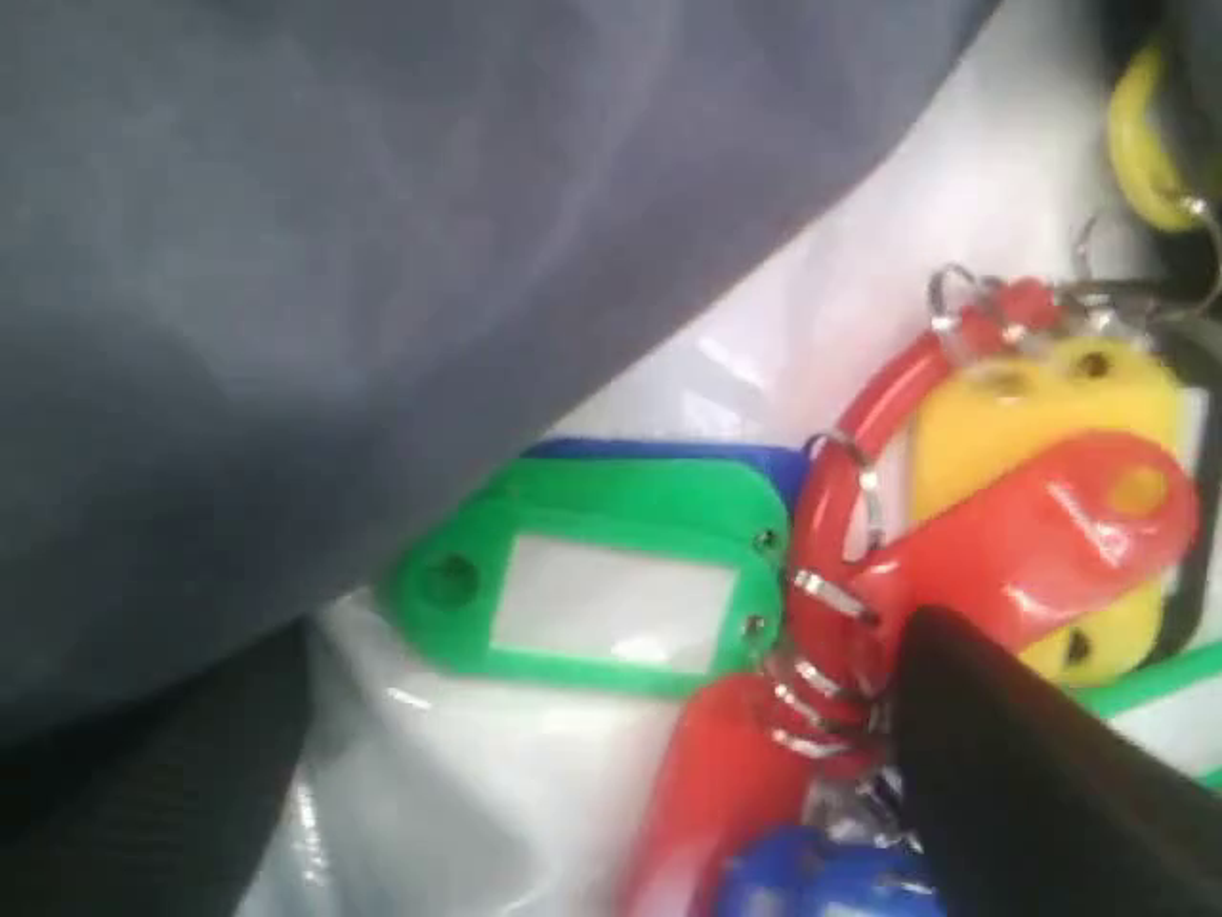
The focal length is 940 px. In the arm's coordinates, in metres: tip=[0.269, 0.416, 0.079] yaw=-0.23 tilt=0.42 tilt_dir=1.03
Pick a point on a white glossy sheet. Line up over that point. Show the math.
White glossy sheet: at (478, 822)
Going straight down, the gripper lands at: (604, 667)
Gap right in the image ≈ -0.016 m
Gap up in the image ≈ -0.012 m
Image right, in the arm's axes = (cos(yaw), sin(yaw)) = (cos(-0.23), sin(-0.23)) = (0.974, -0.228)
Image up, in the arm's axes = (-sin(yaw), cos(yaw)) = (0.228, 0.974)
Move = gap right · image right + gap up · image up = -0.016 · (0.974, -0.228) + (-0.012) · (0.228, 0.974) = (-0.018, -0.008) m
New position = tip + move = (0.269, 0.416) + (-0.018, -0.008) = (0.251, 0.408) m
Length of the move = √((-0.018)² + (-0.008)²) = 0.01970 m
Lined up before the move (within 0.02 m)? 0.01970 < 0.02, so yes
